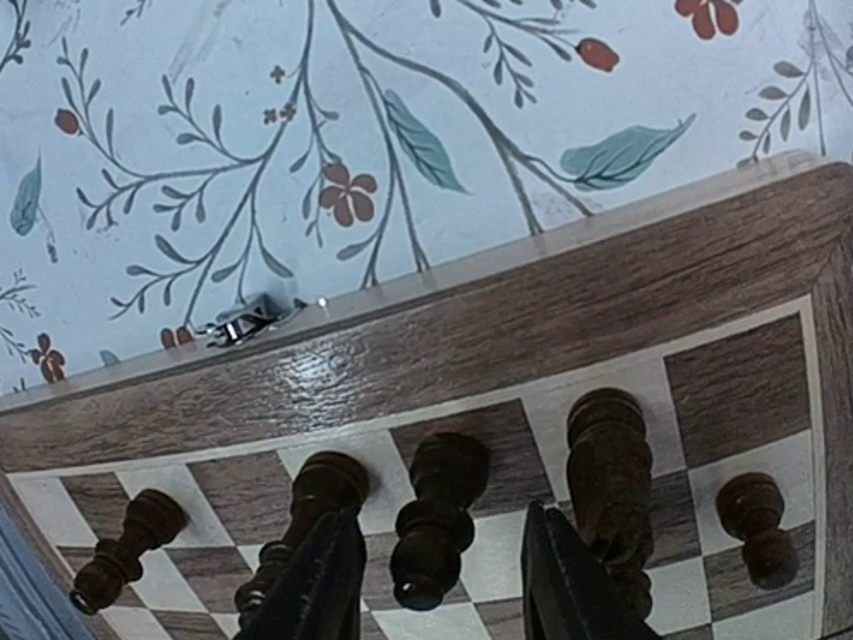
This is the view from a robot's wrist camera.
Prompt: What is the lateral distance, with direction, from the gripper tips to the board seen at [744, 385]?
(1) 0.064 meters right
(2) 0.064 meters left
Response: (1)

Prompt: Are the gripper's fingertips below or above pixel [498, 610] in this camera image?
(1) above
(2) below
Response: (1)

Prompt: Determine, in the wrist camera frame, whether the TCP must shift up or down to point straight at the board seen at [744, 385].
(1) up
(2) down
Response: (1)

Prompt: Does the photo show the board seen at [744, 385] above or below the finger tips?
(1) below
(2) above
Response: (2)

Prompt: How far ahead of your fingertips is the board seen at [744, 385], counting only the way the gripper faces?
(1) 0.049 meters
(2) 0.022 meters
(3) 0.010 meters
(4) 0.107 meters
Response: (2)

